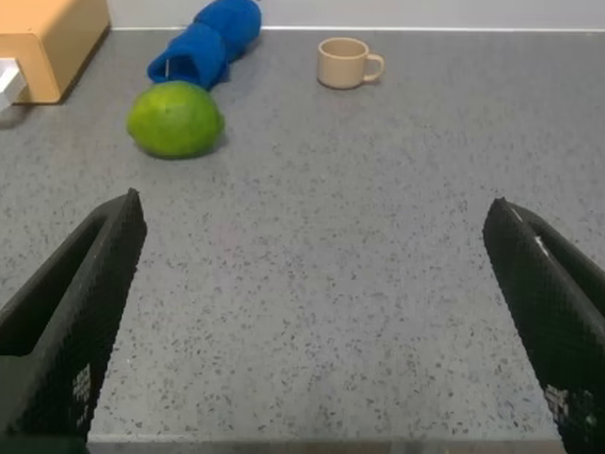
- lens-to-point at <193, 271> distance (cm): 33.5
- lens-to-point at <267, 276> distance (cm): 33.5
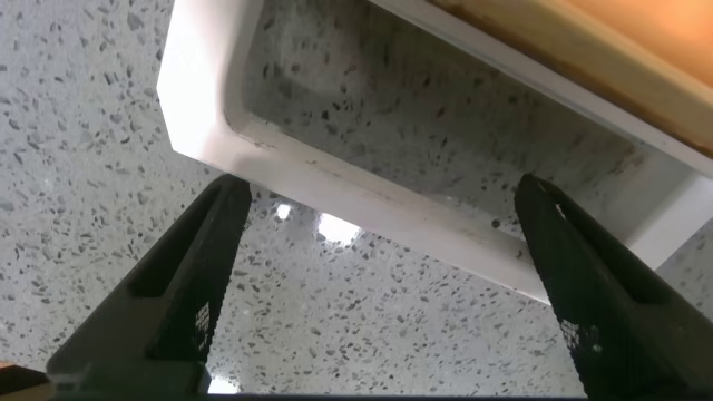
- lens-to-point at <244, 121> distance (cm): 10.0
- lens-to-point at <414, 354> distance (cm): 17.0
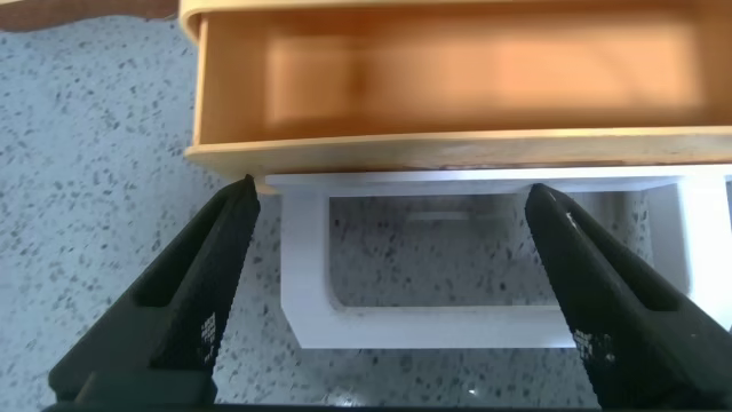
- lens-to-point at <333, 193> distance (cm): 13.9
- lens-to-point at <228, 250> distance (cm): 9.9
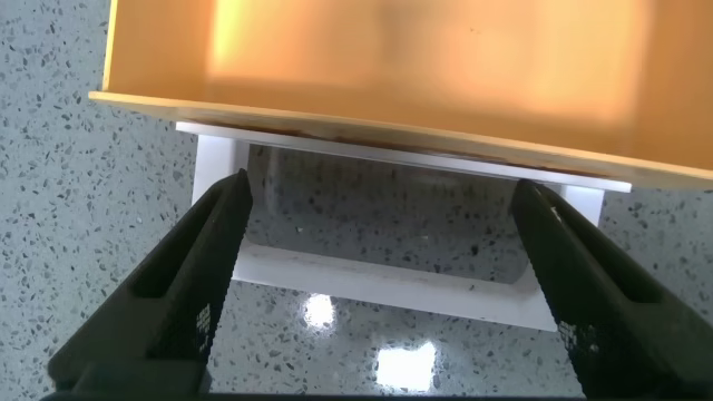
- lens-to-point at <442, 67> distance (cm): 15.6
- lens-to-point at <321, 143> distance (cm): 12.2
